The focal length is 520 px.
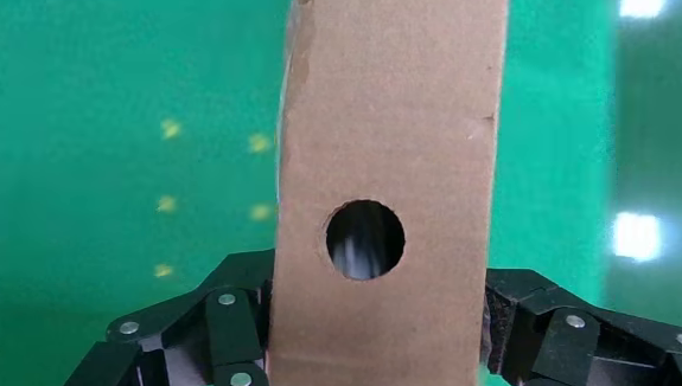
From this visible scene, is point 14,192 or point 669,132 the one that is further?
point 669,132

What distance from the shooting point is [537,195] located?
0.51 m

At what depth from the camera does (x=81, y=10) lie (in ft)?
1.42

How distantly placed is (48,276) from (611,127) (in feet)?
1.78

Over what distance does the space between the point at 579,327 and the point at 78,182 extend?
0.41 m

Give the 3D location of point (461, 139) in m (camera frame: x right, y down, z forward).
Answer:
(0.026, -0.012, 0.115)

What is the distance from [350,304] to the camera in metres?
0.11

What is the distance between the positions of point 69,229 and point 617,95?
0.54m

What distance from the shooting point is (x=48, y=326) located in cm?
39.0

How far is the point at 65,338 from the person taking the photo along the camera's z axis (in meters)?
0.39

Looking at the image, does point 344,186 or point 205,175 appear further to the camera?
point 205,175

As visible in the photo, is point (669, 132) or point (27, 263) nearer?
point (27, 263)

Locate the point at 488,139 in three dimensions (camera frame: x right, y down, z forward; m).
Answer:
(0.032, -0.012, 0.114)

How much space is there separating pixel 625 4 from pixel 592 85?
103mm

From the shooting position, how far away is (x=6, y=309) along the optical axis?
1.262 ft

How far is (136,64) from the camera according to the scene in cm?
43.8

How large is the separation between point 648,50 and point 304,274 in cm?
58.3

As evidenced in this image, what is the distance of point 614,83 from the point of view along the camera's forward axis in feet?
1.80

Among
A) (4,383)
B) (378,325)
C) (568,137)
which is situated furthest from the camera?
(568,137)

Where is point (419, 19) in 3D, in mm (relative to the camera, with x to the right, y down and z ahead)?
(17, -38, 117)

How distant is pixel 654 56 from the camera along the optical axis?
564 millimetres

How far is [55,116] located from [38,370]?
0.20 m

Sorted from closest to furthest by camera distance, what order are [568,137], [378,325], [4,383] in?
[378,325] → [4,383] → [568,137]
